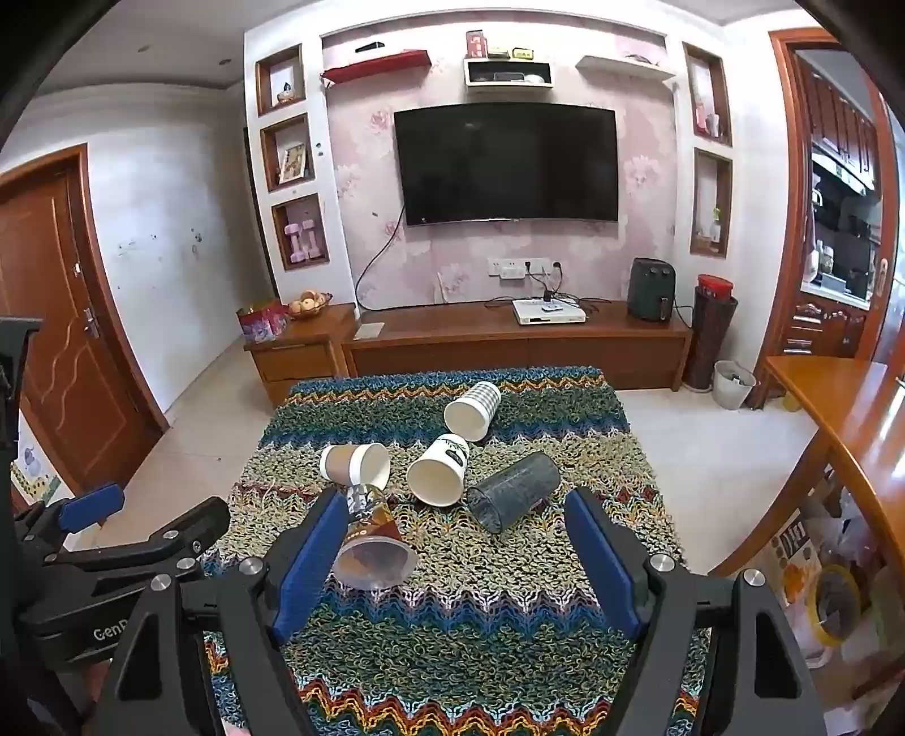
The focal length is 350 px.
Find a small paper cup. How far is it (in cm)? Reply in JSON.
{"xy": [435, 476], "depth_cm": 42.6}
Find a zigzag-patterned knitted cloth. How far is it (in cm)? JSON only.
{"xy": [495, 640], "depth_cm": 29.6}
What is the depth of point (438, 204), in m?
1.514
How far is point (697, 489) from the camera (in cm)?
114.0
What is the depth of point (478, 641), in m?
0.297
